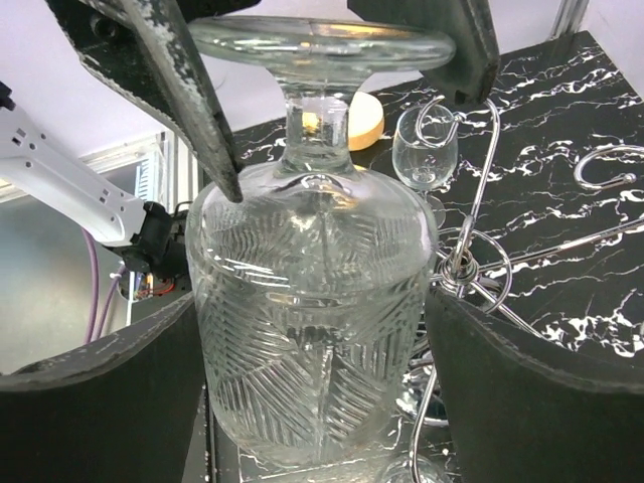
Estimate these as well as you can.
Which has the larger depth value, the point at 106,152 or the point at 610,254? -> The point at 106,152 is more distant.
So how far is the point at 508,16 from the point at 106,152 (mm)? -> The distance is about 818 mm.
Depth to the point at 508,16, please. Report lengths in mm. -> Depth: 697 mm.
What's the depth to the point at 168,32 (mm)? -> About 67 mm.
